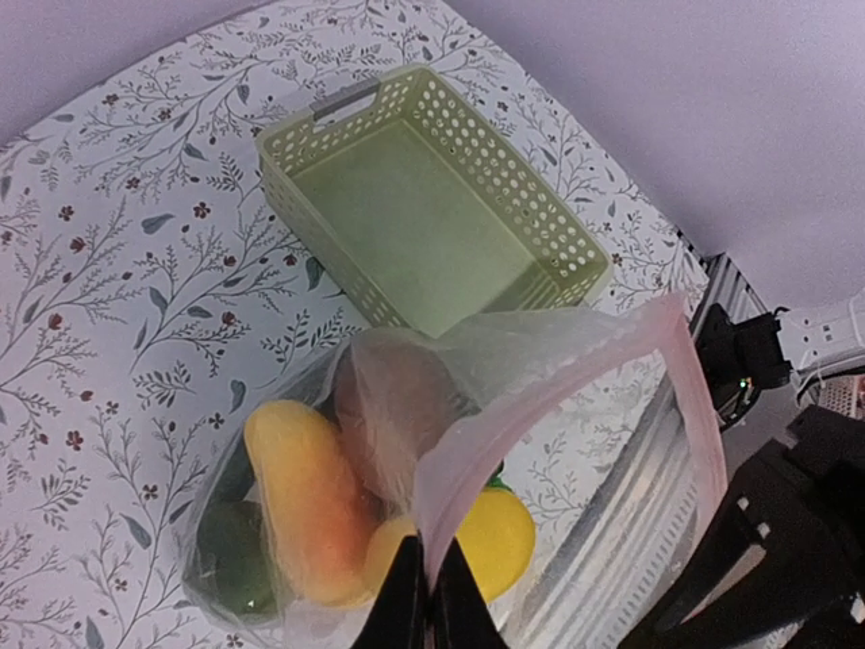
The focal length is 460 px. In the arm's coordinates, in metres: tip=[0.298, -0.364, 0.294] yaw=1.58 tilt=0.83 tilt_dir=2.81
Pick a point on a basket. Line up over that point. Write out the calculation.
Basket: pixel (437, 229)
Spot straight below the gripper: (338, 507)
Offset right in the picture ≈ 0.112 m
Offset up in the picture ≈ 0.255 m
Picture right, in the arm's axes = (cos(yaw), sin(yaw)) = (cos(1.58), sin(1.58)) = (-0.009, 1.000)
Picture up, in the arm's axes = (-sin(yaw), cos(yaw)) = (-1.000, -0.009)
Move = offset right × picture right + offset up × picture up = 0.112 × (-0.009, 1.000) + 0.255 × (-1.000, -0.009) = (-0.256, 0.110) m
New position = tip + move = (0.298, -0.364) + (-0.256, 0.110) = (0.042, -0.254) m
Distance to move = √((-0.256)² + 0.110²) = 0.279 m
Already lined up (within 0.02 m)? 0.279 ≥ 0.02, so no
